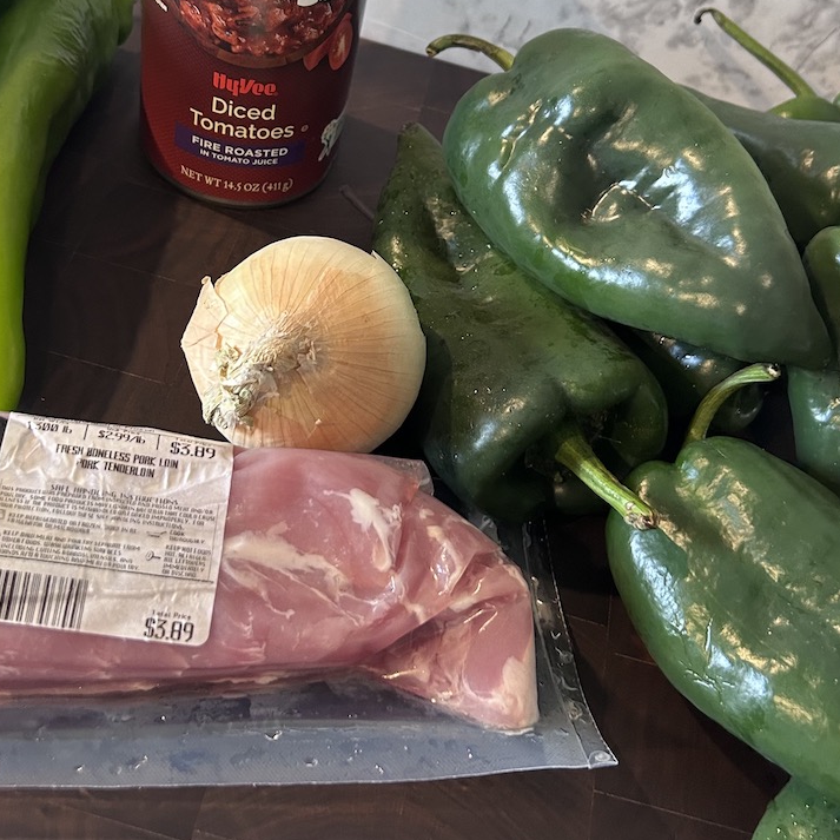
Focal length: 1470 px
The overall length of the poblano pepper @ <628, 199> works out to 146 mm.
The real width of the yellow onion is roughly 70 mm.
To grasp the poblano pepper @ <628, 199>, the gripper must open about 69 mm.
